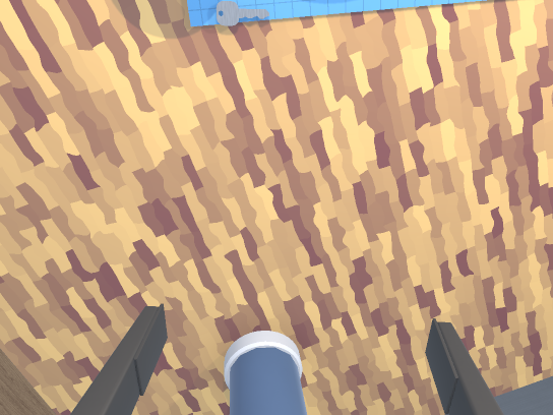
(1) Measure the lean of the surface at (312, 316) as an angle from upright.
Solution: 90 degrees
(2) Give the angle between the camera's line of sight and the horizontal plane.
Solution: 67 degrees
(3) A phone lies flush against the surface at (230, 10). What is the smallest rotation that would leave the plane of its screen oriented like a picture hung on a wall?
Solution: 90 degrees
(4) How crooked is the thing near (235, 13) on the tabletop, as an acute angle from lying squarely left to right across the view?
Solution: 1 degree
